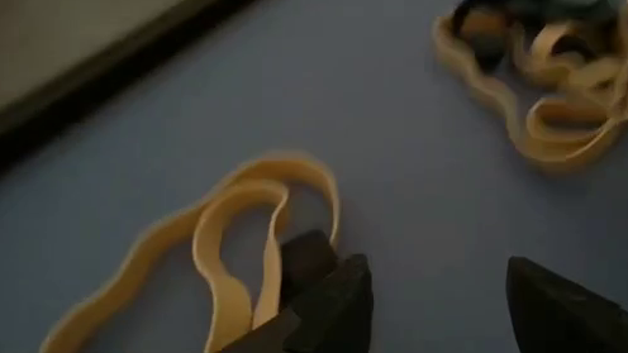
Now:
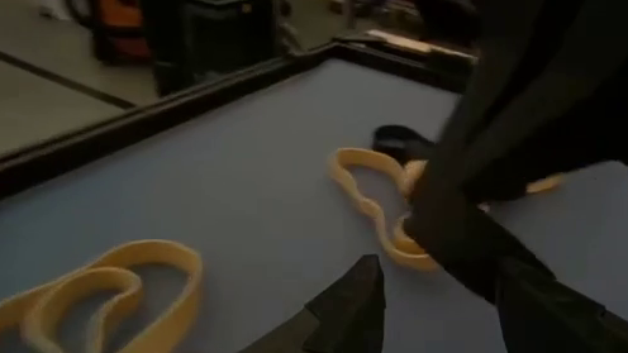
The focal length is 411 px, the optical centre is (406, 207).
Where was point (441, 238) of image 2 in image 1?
moved
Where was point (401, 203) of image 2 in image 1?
[534, 87]
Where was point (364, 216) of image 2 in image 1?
[490, 108]
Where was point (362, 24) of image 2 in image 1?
out of view
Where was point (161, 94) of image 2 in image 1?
out of view
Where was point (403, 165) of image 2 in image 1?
[533, 35]
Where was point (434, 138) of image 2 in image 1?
out of view
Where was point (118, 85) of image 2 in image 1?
out of view
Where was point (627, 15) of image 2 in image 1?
out of view
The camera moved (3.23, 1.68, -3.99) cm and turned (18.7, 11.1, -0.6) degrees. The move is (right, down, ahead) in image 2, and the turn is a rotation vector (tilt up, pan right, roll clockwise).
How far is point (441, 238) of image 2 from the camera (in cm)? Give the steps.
In image 1: it moved, so can't triangulate
Depth ≈ 11.7 cm
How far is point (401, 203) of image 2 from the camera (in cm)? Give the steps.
In image 1: (534, 87)
Lens distortion: small
Corrected for the turn = (534, 87) rotated by (-18.7, -11.1, 0.6) degrees = (447, 228)
Shift in x = 447 - 401 = 46 px
Pixels from centre = 447 - 406 = 41 px
Depth = (focal length · move right - pixels from centre · move ahead) / shift = (411 · 3.23 - 41 · (-3.99)) / 46 = (1327.53 - (-163.59)) / 46 = 1491.12 / 46 = 32.4 cm
